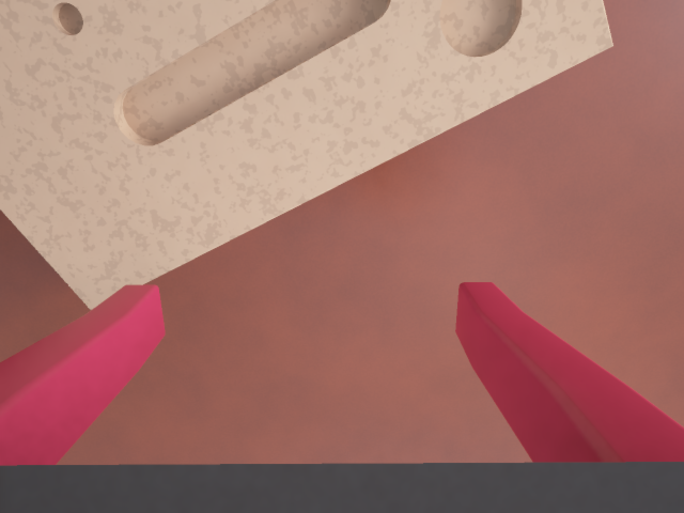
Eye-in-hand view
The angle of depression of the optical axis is 64 degrees.
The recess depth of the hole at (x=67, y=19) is 3 mm.
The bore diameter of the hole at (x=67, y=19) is 7 mm.
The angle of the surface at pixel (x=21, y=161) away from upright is 90 degrees.
